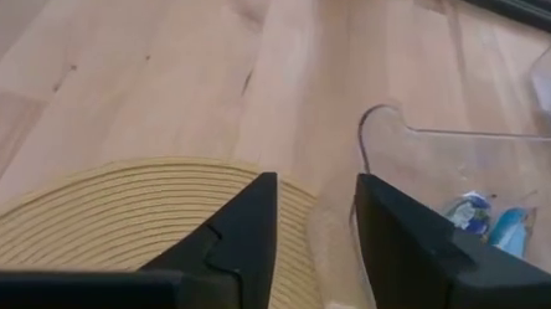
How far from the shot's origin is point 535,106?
0.48 metres

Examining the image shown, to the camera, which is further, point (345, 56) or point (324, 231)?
point (345, 56)

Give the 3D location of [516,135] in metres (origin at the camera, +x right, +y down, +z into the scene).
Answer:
(0.266, -0.021, 0.435)

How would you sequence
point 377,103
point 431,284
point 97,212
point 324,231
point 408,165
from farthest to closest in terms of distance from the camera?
point 377,103 → point 408,165 → point 324,231 → point 97,212 → point 431,284

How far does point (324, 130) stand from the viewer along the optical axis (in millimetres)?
355

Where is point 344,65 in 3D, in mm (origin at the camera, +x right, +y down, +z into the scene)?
(72, -93, 411)

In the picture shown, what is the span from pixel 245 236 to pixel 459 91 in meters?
0.44

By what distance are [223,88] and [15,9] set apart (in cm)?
18.5

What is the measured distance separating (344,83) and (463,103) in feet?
0.48

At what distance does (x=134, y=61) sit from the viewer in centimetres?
33.2

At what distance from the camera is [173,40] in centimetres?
35.8

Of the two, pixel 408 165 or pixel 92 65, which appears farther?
pixel 408 165

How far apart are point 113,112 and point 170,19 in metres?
0.12

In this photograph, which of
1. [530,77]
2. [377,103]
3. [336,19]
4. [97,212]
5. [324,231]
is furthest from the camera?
[530,77]

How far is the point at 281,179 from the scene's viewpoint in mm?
312

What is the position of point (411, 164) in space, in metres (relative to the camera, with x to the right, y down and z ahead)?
(0.124, 0.009, 0.365)

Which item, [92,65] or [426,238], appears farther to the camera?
[92,65]

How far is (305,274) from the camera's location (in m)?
0.28

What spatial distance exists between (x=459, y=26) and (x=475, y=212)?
309 millimetres

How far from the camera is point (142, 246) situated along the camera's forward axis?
0.26 meters

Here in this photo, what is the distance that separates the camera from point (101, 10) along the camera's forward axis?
352 millimetres

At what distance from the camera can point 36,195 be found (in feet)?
0.83
